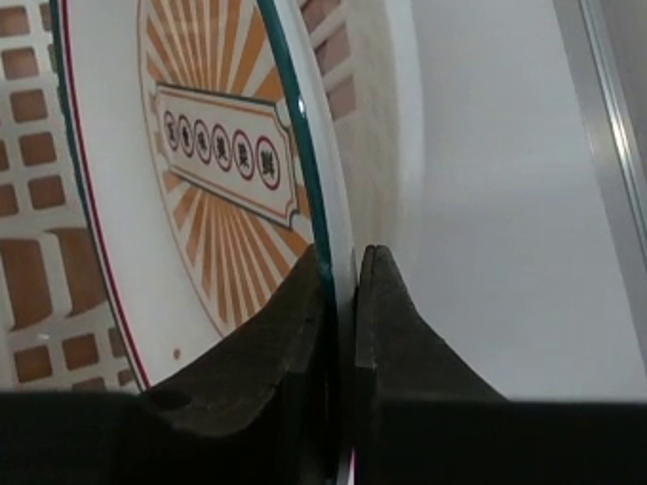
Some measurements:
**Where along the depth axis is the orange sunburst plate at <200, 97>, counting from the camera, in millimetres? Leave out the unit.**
195

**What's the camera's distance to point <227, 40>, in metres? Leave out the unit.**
0.172

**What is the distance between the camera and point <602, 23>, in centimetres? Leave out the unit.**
49.8

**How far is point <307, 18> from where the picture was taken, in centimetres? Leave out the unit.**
32.8

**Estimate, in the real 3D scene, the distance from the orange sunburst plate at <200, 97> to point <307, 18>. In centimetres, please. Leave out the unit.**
14.9

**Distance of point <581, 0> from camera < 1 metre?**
yes

